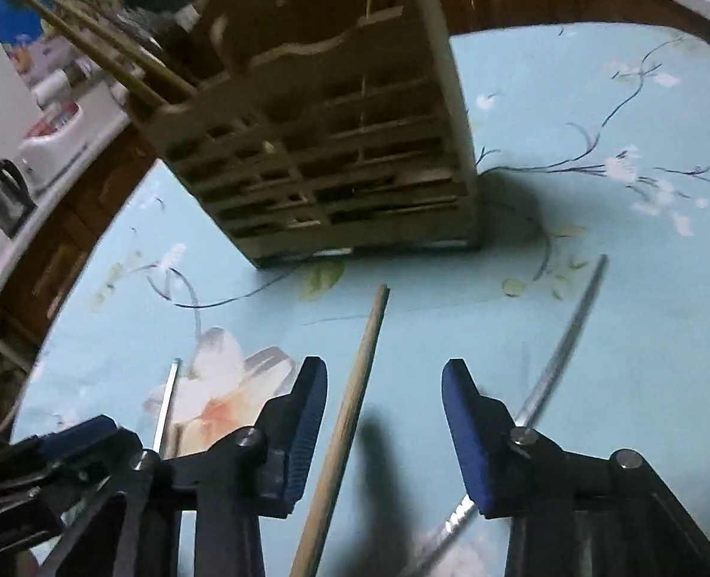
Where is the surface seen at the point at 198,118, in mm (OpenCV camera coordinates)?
(-72, -75, 142)

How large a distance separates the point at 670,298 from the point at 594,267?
0.133ft

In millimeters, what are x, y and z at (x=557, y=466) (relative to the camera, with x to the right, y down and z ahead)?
(44, 41, 66)

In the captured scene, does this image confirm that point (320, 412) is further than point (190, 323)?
No

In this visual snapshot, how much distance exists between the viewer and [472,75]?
0.286 metres

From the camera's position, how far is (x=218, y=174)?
0.172 meters

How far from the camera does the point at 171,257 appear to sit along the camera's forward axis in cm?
28.9

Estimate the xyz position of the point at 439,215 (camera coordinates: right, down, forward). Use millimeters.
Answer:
(39, -34, 166)

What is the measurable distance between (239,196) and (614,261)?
7.41 inches

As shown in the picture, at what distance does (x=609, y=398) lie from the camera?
10.8 centimetres

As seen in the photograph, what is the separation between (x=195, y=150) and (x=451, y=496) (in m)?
0.187

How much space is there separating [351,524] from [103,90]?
202.9 centimetres

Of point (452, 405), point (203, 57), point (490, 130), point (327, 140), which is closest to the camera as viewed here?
point (452, 405)

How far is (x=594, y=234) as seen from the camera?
0.491 ft

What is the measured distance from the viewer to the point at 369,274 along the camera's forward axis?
191mm

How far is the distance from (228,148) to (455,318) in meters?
0.130

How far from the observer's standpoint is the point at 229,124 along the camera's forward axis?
14.3cm

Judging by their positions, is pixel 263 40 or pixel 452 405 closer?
pixel 452 405

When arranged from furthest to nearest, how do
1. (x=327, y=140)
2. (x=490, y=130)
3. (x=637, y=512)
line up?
(x=490, y=130) → (x=327, y=140) → (x=637, y=512)

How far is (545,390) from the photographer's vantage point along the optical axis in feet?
0.400

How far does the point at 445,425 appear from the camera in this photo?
5.15 inches

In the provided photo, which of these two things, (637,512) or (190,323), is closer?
(637,512)
